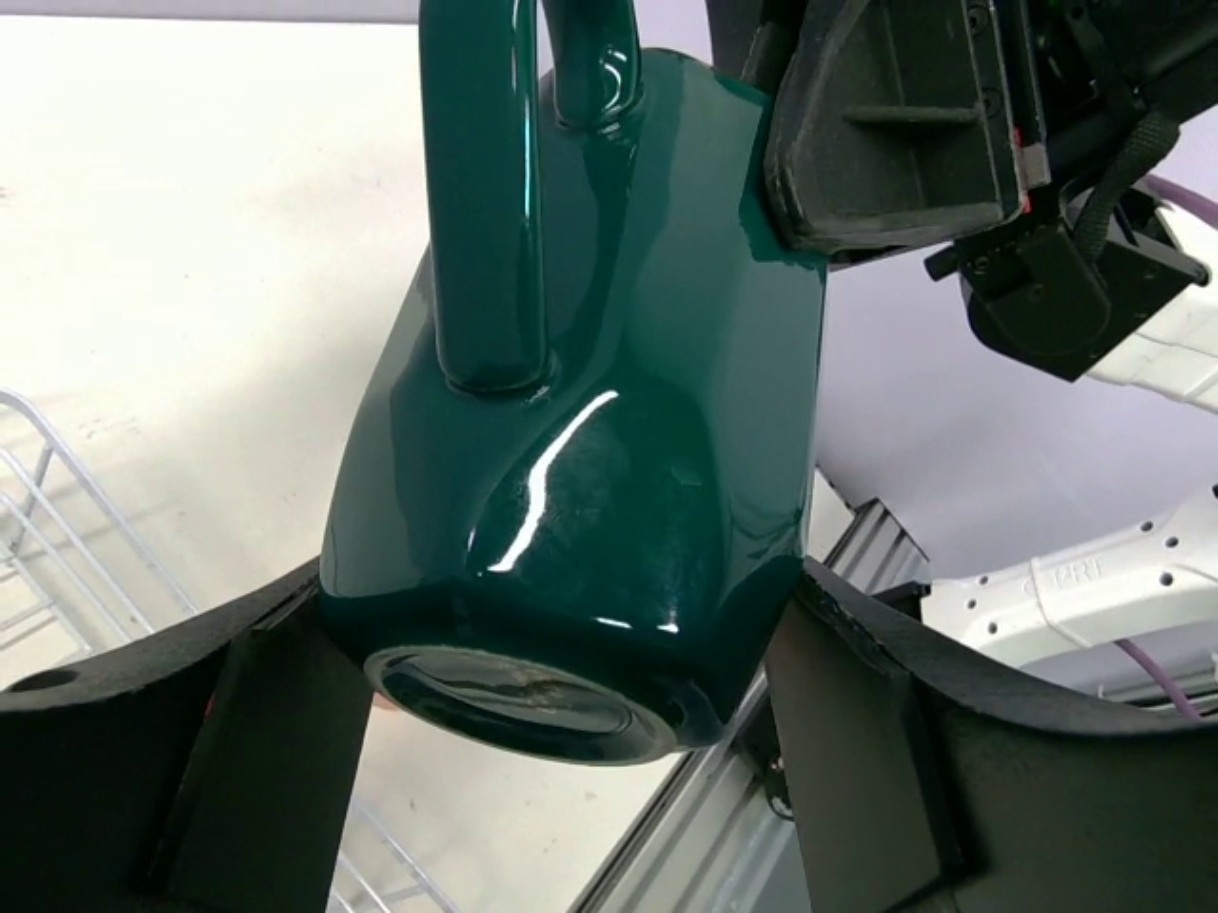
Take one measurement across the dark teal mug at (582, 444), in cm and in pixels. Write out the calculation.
Physical span ≈ 12.6 cm
Opposite edges: (526, 753), (654, 51)
Span in the image = √((654 - 526)² + (753 - 51)²) = 714 px
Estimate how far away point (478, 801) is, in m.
0.440
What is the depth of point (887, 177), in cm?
15.4
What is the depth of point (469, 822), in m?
0.432
